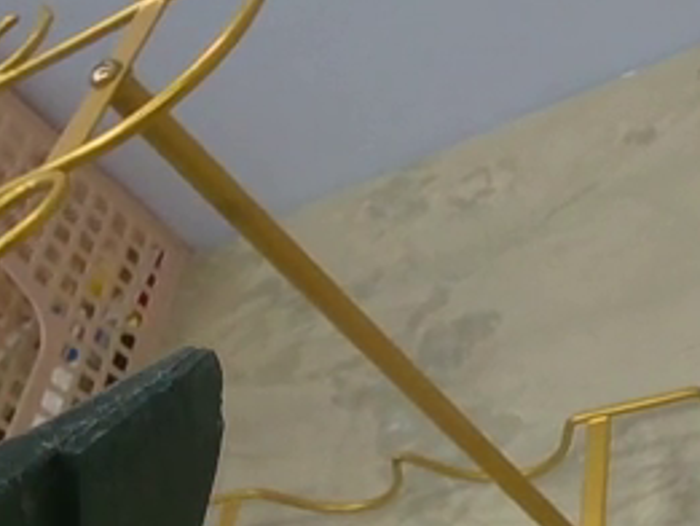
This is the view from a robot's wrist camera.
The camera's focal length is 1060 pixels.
**Question:** Can you tell me which is farther away, the spot at (553, 414) or the spot at (181, 226)?
**Answer:** the spot at (181, 226)

**Question:** Can you tell me which is farther away, the spot at (210, 170) or the spot at (71, 473)?
**Answer:** the spot at (210, 170)

**Question:** Can you tell me which is farther away, the spot at (130, 497) or the spot at (411, 124)?
**Answer:** the spot at (411, 124)

**Question:** distance from the spot at (210, 170) to the spot at (71, 473)?
**Answer:** 20.7 cm

**Question:** How distant is the spot at (636, 360) from the spot at (181, 226)?
**Answer:** 47.1 cm

**Question:** Estimate the distance that separates the spot at (130, 497) and the spot at (411, 124).
**Answer:** 67.9 cm

